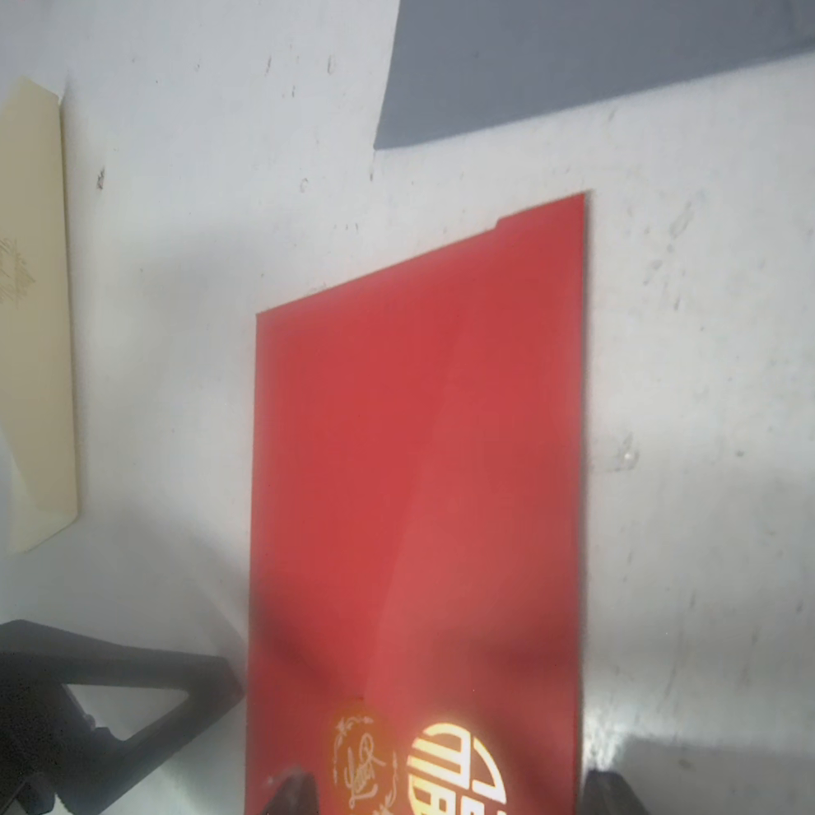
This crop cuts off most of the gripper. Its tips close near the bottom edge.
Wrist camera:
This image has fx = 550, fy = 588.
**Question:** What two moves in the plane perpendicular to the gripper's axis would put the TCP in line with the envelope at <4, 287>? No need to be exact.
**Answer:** Aligning the claw with the envelope at <4, 287> in gripper coordinates takes 19 centimeters left and 5 centimeters up.

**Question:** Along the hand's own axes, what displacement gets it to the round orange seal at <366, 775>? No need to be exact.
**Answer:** It's 1 centimeter left, 3 centimeters down and 3 centimeters forward in the gripper's frame.

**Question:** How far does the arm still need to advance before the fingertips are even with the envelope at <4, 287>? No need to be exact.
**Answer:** ~20 centimeters.

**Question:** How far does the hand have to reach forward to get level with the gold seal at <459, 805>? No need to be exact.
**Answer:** ~1 centimeter.

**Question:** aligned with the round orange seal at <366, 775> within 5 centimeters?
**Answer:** Yes.

